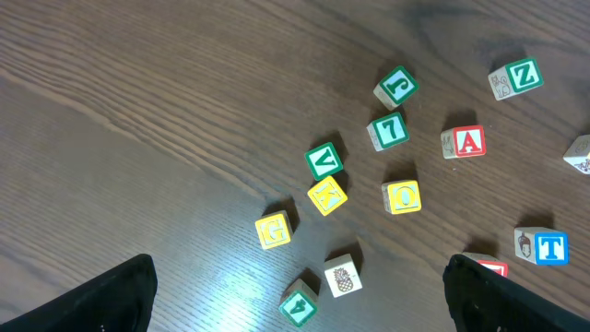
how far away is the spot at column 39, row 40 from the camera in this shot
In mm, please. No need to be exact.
357 millimetres
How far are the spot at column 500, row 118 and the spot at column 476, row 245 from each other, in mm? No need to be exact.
139 millimetres
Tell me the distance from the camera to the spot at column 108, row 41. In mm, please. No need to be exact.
351 millimetres
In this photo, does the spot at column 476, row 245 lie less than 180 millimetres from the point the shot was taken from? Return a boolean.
false
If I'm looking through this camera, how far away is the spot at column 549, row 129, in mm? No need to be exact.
316 millimetres
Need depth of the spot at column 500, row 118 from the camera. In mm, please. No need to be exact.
320 millimetres
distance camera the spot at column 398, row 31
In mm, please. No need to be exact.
329 millimetres
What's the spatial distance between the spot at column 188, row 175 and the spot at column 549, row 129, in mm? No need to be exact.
397 millimetres
